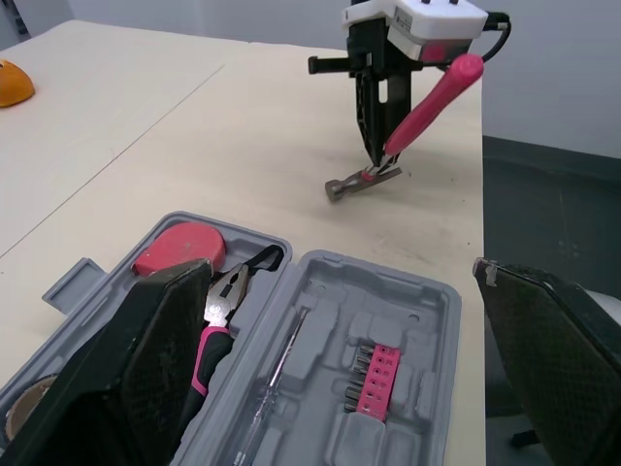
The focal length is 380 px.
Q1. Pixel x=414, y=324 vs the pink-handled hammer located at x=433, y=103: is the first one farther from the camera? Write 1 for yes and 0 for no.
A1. 1

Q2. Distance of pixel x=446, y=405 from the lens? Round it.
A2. 22 centimetres

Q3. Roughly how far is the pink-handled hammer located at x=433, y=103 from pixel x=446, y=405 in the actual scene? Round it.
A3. 17 centimetres

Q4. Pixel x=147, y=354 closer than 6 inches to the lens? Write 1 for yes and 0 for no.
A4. 1

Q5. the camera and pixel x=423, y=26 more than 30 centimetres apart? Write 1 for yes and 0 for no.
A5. 0

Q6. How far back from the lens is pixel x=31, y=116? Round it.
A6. 48 centimetres

